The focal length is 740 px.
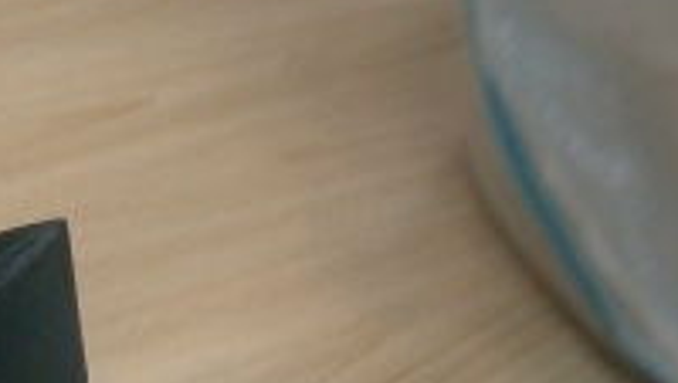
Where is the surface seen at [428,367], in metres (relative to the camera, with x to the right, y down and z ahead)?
(0.029, 0.057, 0.235)

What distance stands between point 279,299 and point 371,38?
16.3 cm

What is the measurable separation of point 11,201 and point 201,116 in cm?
8.1

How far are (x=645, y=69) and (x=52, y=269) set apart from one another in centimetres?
14.8

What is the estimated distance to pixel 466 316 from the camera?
0.820 feet

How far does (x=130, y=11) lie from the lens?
0.360m

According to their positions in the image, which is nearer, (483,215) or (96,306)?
(96,306)

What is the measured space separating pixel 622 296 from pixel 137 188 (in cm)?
17.5

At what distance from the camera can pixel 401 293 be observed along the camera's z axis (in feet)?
0.835

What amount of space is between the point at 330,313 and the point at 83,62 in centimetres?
16.8

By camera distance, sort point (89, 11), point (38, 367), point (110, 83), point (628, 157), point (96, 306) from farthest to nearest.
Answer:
1. point (89, 11)
2. point (110, 83)
3. point (96, 306)
4. point (628, 157)
5. point (38, 367)

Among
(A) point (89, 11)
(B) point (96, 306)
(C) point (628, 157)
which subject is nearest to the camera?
(C) point (628, 157)

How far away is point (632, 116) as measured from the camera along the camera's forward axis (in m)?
0.187

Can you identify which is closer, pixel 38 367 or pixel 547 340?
pixel 38 367

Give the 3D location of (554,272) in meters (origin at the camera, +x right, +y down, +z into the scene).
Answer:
(0.072, 0.027, 0.242)

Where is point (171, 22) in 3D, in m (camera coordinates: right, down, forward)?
(-0.079, -0.080, 0.356)

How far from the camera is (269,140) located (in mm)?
303

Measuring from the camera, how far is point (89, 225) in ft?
0.864

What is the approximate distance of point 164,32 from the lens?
0.351 meters

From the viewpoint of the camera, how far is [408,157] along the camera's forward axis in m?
0.304

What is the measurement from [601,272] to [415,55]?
17.5cm

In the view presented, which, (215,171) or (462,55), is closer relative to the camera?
(215,171)

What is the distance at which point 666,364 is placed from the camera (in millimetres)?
207
